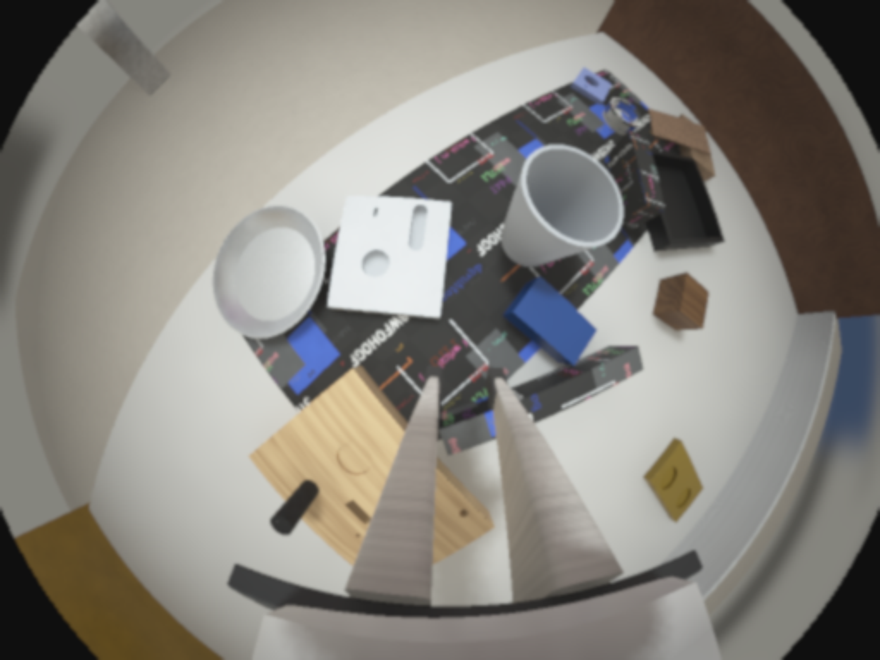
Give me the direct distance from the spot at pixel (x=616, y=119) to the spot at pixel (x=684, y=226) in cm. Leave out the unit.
17
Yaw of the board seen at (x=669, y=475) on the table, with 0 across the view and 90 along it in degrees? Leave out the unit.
48
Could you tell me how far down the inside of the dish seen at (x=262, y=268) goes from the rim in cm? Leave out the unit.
2
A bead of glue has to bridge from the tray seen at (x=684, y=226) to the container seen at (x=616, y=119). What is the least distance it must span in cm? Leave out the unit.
4
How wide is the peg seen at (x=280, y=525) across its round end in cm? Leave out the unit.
2
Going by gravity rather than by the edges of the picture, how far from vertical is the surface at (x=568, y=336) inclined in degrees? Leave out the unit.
90
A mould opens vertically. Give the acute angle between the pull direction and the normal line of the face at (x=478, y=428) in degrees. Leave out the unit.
1
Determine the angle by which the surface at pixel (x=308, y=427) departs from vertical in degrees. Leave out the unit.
90
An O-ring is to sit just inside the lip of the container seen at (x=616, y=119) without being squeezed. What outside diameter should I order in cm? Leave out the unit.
5
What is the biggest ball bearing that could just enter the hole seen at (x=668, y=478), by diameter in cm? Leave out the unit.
3
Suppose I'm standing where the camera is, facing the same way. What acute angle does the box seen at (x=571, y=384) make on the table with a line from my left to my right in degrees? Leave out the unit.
19
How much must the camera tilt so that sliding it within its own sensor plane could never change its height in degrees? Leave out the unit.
3
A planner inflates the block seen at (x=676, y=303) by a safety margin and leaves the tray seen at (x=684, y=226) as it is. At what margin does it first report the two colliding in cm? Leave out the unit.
3
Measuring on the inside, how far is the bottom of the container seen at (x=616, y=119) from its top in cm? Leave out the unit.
2
